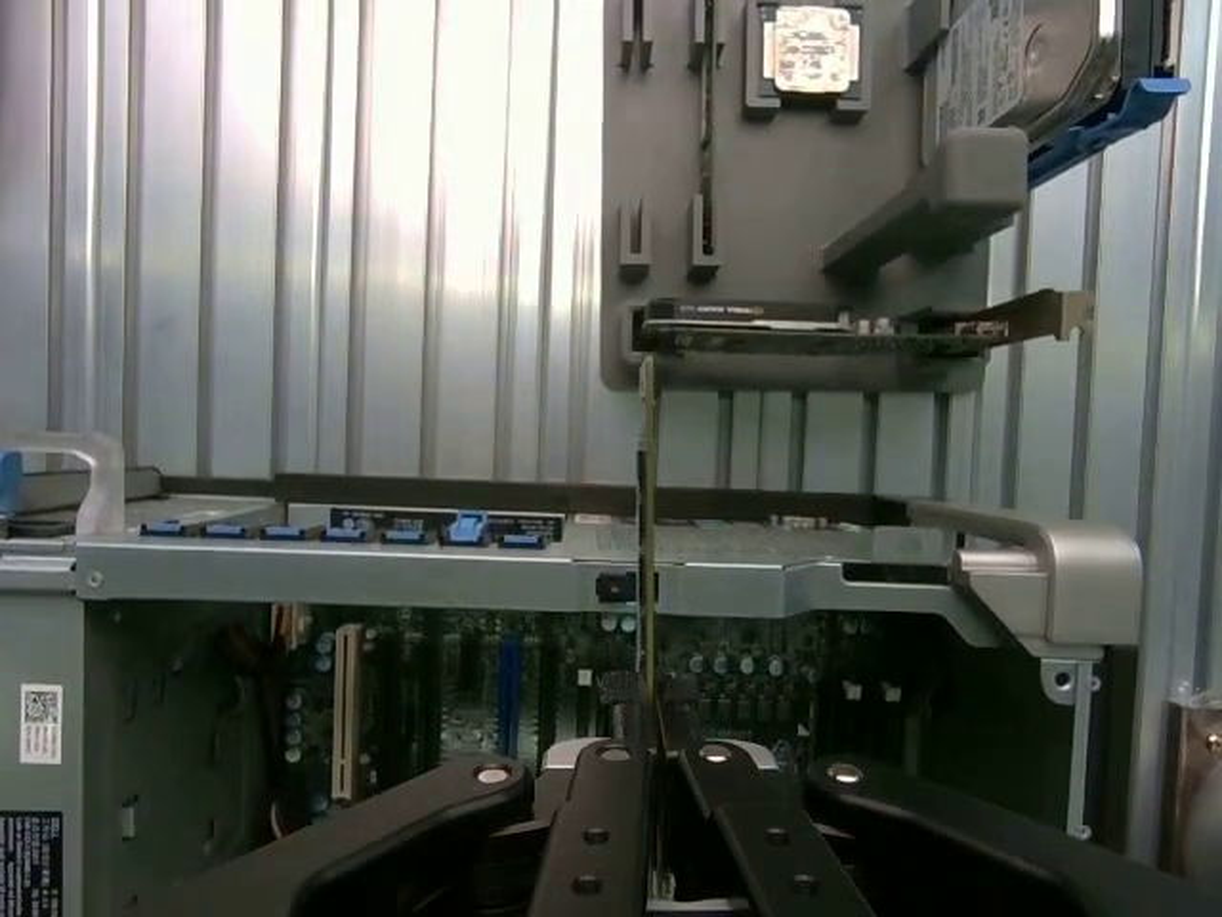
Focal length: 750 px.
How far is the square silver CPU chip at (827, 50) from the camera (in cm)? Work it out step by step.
Actual span ≈ 4.5 cm
Opposite edges: (772, 50), (858, 50)
Apparent span = 858 − 772 = 86 px
Distance = focal length × actual span / apparent span = 750 × 4.5 / 86 = 39.2 cm
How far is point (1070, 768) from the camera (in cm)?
24.7
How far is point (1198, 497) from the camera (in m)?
0.417
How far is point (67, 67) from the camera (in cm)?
39.1
